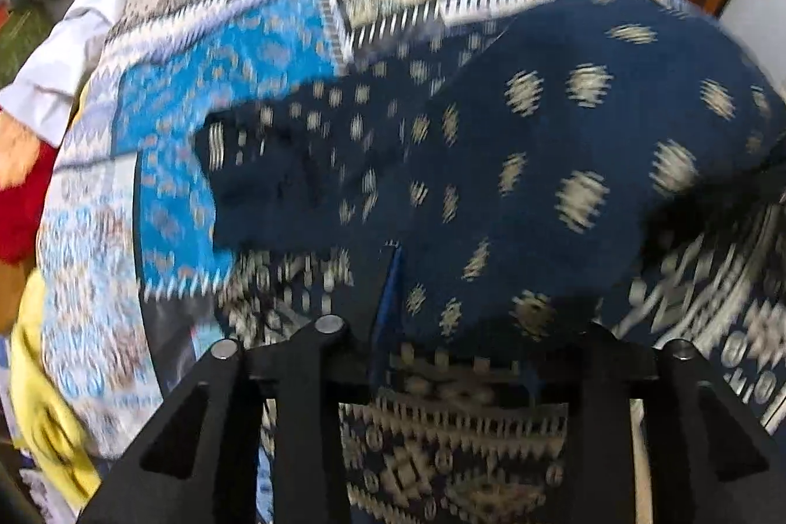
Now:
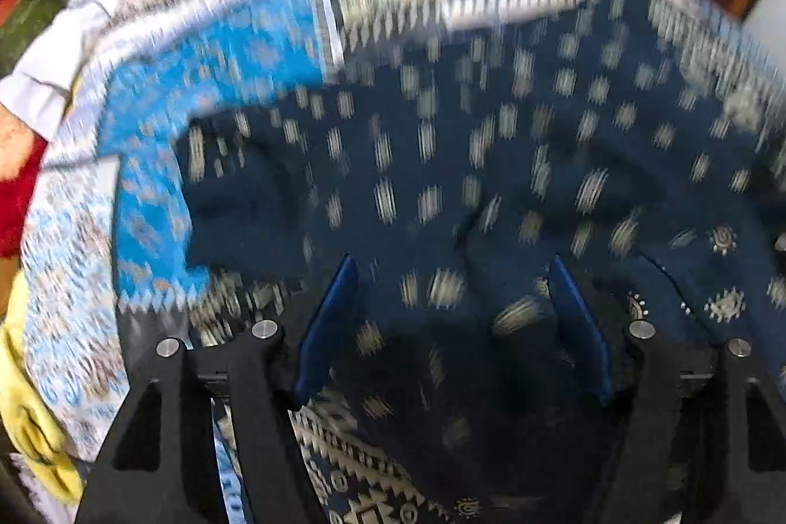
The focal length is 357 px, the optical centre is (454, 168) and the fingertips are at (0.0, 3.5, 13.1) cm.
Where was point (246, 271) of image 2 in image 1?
[275, 248]
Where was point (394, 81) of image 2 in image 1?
[403, 70]
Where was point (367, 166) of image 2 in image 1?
[393, 145]
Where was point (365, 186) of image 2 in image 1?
[392, 163]
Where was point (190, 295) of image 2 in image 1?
[215, 279]
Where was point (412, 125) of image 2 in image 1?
[428, 109]
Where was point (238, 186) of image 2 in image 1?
[262, 172]
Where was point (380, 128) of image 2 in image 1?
[395, 111]
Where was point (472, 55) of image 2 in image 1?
[470, 45]
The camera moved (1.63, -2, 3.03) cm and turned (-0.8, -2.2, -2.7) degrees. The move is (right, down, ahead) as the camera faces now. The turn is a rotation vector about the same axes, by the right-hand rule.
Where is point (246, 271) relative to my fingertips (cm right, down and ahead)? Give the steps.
In image 1: (275, 248)
Lens distortion: too large to triangulate
Depth by eye ≈ 19.2 cm
Right of the camera ≈ -13.2 cm
Down from the camera ≈ 6.5 cm
Offset = (right, down, depth) - fingertips = (-13.2, 6.5, 19.2) - (0.0, 3.5, 13.1) = (-13.2, 3.0, 6.1) cm
Between the fingers? no
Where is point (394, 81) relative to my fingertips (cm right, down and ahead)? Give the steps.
In image 1: (403, 70)
Lens distortion: small
Without the rotation = (403, 70) rotated by (0.8, 2.2, 2.7) degrees = (422, 63)
Parallax in x = 422 - 394 = 28 px
Pixels from centre = 422 - 454 = -32 px
Depth = (focal length * move right - pixels from centre * move ahead) / parallax = (357 * 1.63 - (-32) * 3.03) / 28 = (581.91 - (-96.96)) / 28 = 678.87 / 28 = 24.2 cm
Right of the camera ≈ -4.2 cm
Down from the camera ≈ -6.1 cm
Offset = (right, down, depth) - fingertips = (-4.2, -6.1, 24.2) - (0.0, 3.5, 13.1) = (-4.2, -9.6, 11.1) cm
Between the fingers? no
